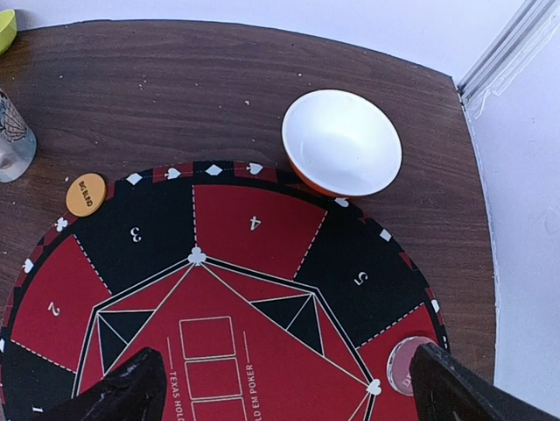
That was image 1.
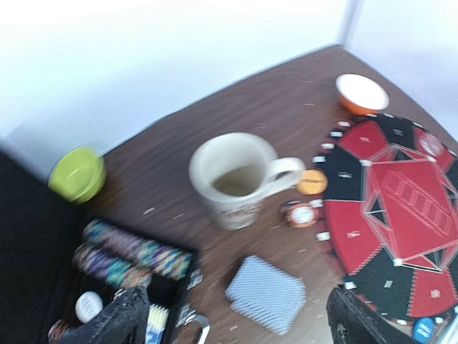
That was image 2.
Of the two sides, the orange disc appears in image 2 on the right.
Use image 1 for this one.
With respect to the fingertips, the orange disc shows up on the left side of the frame.
